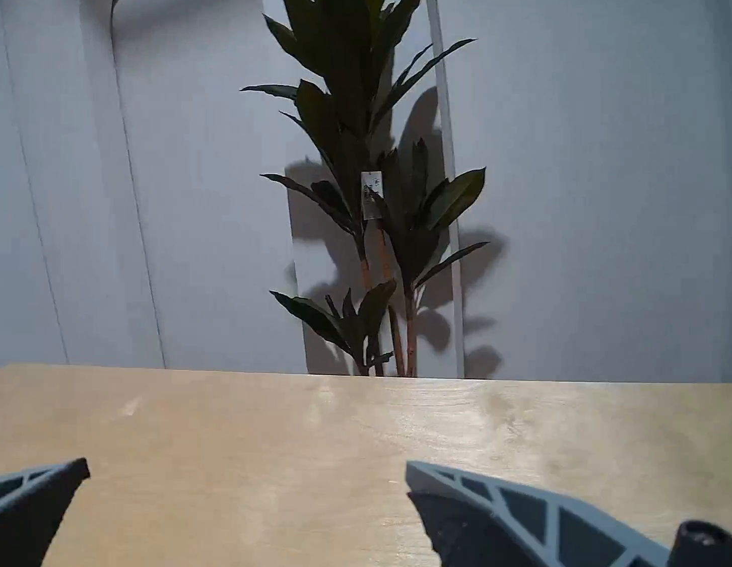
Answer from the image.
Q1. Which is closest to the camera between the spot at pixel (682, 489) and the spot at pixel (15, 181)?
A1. spot at pixel (682, 489)

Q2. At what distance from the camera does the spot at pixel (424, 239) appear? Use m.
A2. 1.40

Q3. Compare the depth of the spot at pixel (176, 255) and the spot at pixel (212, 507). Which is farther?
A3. spot at pixel (176, 255)

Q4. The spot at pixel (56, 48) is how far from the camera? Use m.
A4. 1.74

